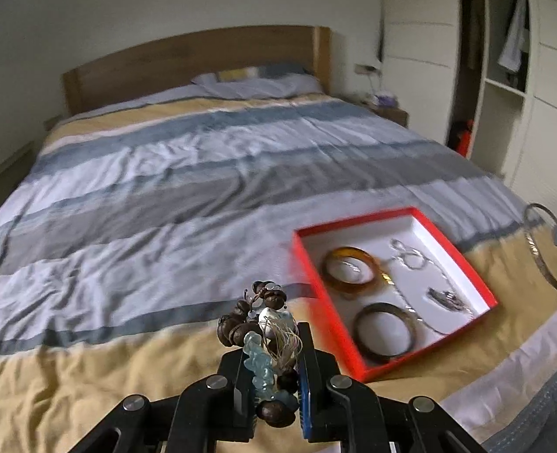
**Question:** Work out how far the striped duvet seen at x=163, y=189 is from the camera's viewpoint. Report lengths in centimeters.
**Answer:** 53.7cm

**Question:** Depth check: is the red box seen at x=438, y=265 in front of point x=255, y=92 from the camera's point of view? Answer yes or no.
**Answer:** Yes

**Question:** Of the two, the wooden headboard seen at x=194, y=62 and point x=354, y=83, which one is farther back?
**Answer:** Point x=354, y=83

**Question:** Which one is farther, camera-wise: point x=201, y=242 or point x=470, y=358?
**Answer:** Point x=201, y=242

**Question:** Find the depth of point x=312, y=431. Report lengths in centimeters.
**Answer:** 5.5cm

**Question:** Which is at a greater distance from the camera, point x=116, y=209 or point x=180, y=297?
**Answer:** Point x=116, y=209

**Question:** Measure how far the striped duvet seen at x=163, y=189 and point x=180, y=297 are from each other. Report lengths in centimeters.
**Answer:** 31.2cm

